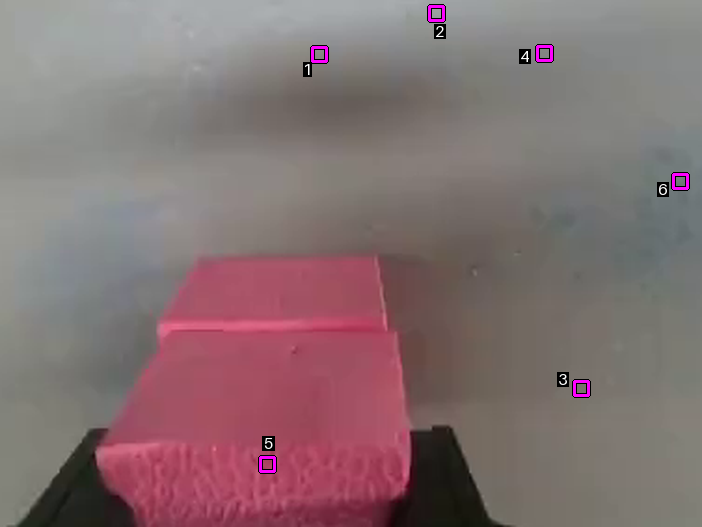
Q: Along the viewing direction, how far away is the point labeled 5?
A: Estimated at 12.6 cm.
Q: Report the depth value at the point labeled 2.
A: Roughly 22.7 cm from the viewpoint.
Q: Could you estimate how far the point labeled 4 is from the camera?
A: Close to 23.1 cm.
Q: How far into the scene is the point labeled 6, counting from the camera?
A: It's 24.5 cm away.
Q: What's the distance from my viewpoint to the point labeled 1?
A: 22.9 cm from the camera.
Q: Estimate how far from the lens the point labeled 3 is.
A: Looks like 26.5 cm.
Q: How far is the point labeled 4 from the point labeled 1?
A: roughly 7.3 cm
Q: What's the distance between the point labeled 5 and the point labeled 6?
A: I'd say 18.3 cm.
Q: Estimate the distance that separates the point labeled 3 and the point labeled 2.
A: That's roughly 14.1 cm.
